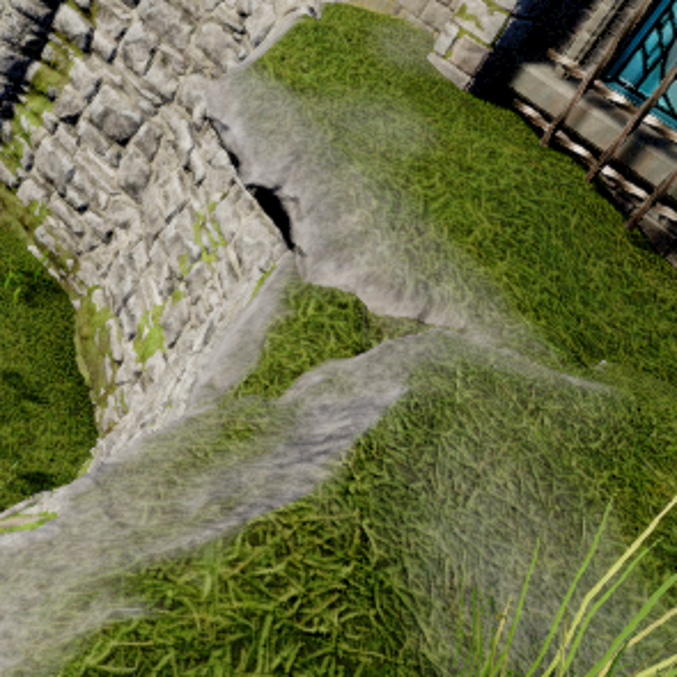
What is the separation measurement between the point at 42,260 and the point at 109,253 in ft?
2.81

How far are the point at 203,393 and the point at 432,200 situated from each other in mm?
1782

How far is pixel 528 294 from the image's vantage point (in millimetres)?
4227

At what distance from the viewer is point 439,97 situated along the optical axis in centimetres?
538

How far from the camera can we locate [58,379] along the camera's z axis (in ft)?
24.5

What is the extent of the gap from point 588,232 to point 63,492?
3.84m

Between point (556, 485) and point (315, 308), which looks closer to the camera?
point (556, 485)

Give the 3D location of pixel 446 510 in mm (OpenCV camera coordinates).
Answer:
(332, 565, 2605)

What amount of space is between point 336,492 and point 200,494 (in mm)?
472

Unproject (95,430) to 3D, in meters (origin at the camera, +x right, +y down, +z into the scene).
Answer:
(-2.50, 0.94, 7.24)

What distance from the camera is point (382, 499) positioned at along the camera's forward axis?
2461mm

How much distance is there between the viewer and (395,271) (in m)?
3.95

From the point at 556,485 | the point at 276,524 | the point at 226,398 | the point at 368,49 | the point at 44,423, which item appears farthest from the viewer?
the point at 44,423

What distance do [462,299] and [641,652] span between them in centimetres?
182

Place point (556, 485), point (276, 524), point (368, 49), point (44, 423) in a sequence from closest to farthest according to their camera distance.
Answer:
point (276, 524), point (556, 485), point (368, 49), point (44, 423)

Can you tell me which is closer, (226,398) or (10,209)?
(226,398)

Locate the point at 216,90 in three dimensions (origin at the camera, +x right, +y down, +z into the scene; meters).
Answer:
(-0.80, -1.62, 4.65)

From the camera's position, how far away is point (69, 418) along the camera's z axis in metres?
7.18

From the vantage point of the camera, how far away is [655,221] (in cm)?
566

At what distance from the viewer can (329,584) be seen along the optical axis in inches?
84.0

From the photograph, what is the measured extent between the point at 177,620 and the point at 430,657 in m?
0.73

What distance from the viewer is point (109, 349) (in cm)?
750

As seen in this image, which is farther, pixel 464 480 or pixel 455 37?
pixel 455 37
